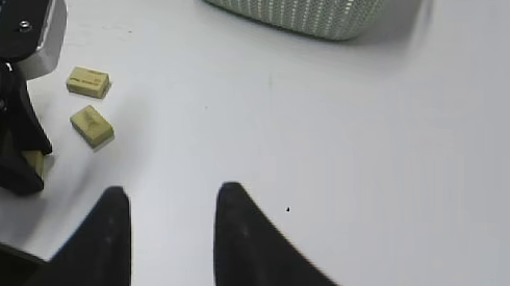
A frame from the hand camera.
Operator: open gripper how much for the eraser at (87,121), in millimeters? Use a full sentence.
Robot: For the eraser at (87,121), the width is 22 millimeters.
